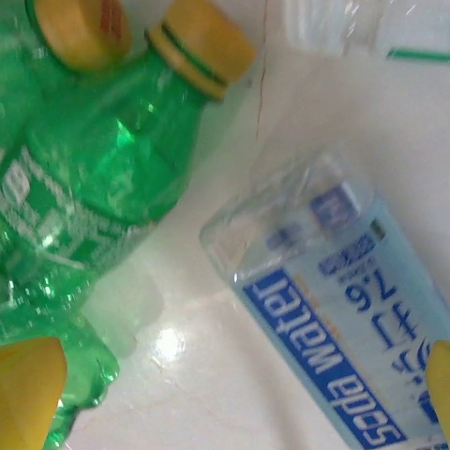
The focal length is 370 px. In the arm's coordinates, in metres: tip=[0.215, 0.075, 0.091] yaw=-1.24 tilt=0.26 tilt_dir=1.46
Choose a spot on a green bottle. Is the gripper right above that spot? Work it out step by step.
Green bottle: at (102, 178)
Spot straight below the gripper: (264, 306)
Gap right in the picture ≈ -0.053 m
Gap up in the picture ≈ 0.038 m
Picture right, in the arm's axes = (cos(yaw), sin(yaw)) = (cos(-1.24), sin(-1.24)) = (0.325, -0.946)
Picture up, in the arm's axes = (-sin(yaw), cos(yaw)) = (0.946, 0.325)
Move = gap right × picture right + gap up × picture up = -0.053 × (0.325, -0.946) + 0.038 × (0.946, 0.325) = (0.019, 0.062) m
Target = tip + move = (0.215, 0.075) + (0.019, 0.062) = (0.234, 0.137) m
Length of the move = √(0.019² + 0.062²) = 0.065 m
Lined up (within 0.02 m)? 0.065 ≥ 0.02, so no
